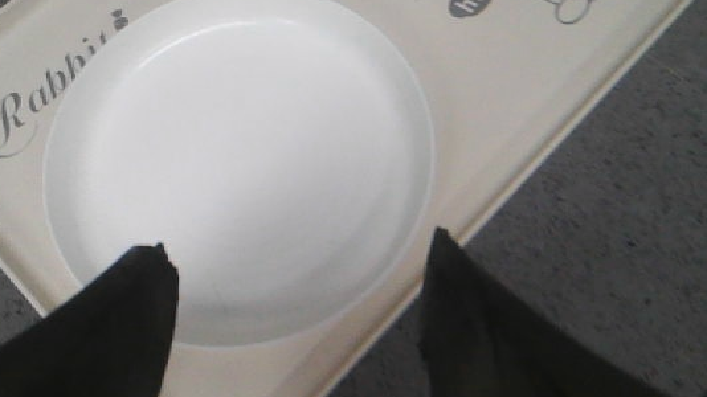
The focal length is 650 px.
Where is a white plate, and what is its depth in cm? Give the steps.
Location: (249, 132)
Edge pixels: (89, 67), (397, 258)
Size in pixels = √((397 - 89)² + (258 - 67)²) = 362 px
True size ≈ 17.8 cm
Distance from the camera = focal length × true size / size in pixels = 650 × 17.8 / 362 = 32.0 cm
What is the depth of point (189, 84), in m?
0.337
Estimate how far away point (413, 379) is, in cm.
28.0
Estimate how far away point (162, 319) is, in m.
0.113
